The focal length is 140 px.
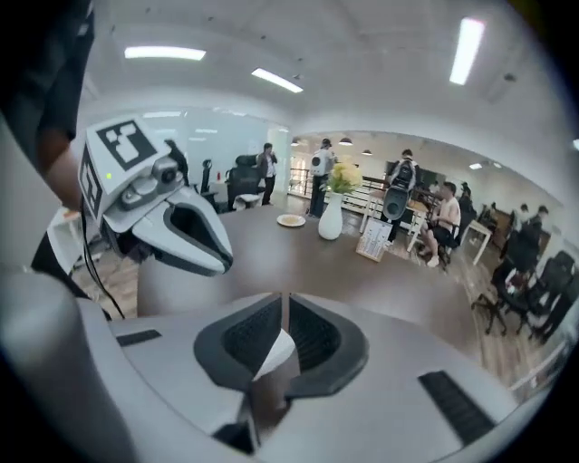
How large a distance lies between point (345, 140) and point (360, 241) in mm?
4658

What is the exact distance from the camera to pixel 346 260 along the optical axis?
0.464 m

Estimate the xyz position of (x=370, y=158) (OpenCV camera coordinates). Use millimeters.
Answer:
(2408, -2177, 3435)

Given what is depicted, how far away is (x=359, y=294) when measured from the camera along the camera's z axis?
0.329 meters

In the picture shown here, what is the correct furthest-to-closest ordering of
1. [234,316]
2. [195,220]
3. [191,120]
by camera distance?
[191,120] → [195,220] → [234,316]

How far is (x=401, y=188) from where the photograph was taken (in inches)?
57.64

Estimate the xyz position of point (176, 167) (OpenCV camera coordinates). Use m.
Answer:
(-0.121, -0.069, 0.112)

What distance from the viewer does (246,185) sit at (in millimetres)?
1816

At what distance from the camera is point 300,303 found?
88mm

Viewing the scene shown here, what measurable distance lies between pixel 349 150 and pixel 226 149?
11.864 feet

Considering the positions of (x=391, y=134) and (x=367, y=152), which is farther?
(x=367, y=152)

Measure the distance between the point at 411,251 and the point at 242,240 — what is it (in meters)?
2.606

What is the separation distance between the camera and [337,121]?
287.5cm

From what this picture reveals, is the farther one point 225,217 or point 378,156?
point 378,156

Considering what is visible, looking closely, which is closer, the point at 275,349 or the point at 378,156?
the point at 275,349

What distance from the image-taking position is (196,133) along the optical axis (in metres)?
2.283

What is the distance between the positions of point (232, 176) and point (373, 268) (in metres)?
2.033

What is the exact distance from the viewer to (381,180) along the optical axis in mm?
3146

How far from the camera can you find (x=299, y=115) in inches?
139.73

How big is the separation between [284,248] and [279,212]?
40.8 cm

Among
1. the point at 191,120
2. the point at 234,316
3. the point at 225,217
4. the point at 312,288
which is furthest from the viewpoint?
the point at 191,120

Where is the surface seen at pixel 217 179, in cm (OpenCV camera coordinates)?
(-173.2, -124.9, 296.2)

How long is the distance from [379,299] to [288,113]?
5096mm
